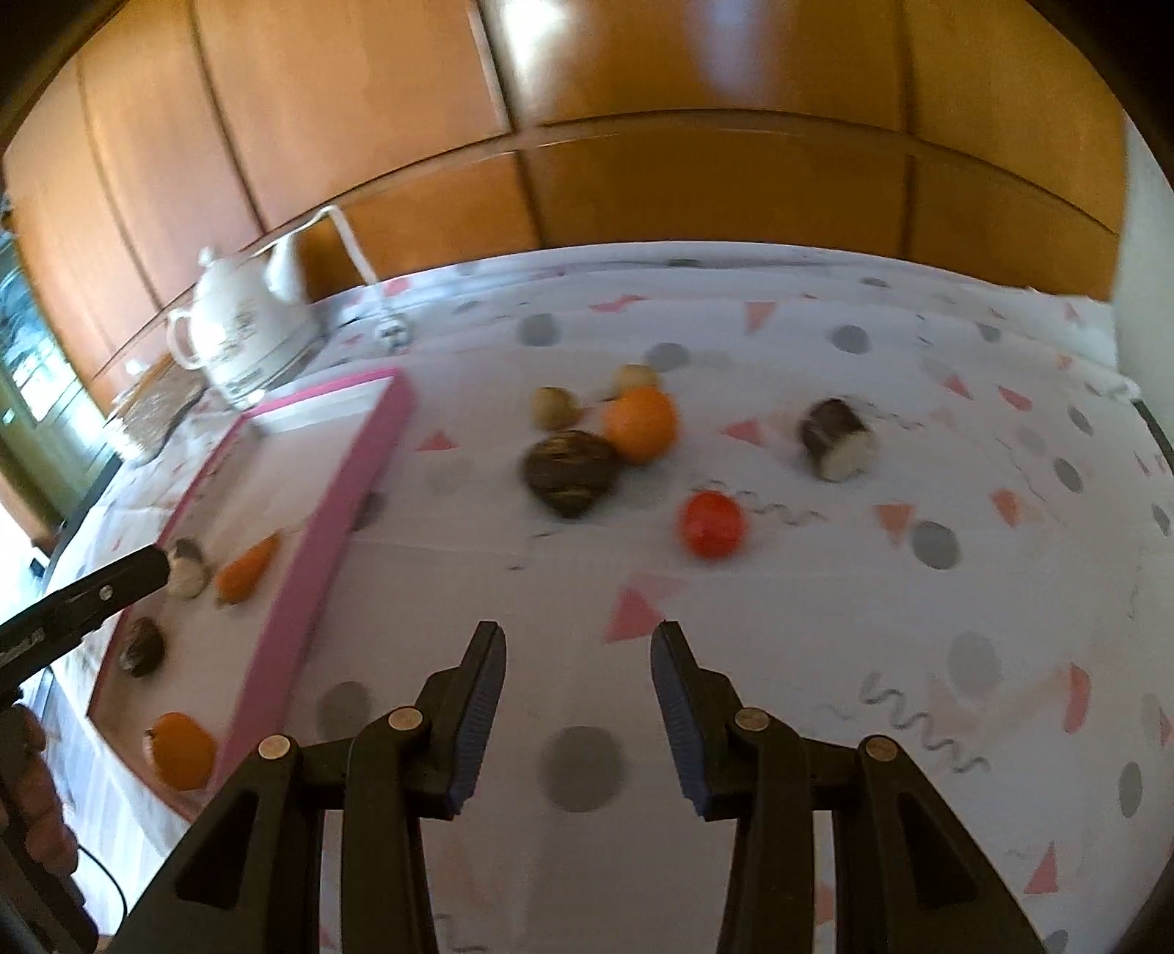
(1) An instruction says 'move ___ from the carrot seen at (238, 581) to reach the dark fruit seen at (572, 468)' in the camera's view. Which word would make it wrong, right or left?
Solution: left
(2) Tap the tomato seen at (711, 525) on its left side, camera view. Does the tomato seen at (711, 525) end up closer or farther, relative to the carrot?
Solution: farther
